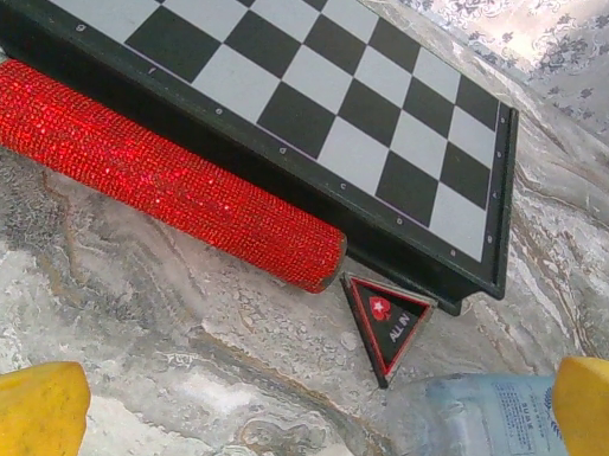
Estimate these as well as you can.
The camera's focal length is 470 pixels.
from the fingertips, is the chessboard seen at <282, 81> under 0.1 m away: nope
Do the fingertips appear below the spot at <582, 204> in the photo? yep
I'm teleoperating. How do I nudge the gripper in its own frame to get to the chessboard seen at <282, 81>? left 0.021 m, up 0.022 m, forward 0.215 m
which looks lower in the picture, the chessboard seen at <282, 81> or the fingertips the fingertips
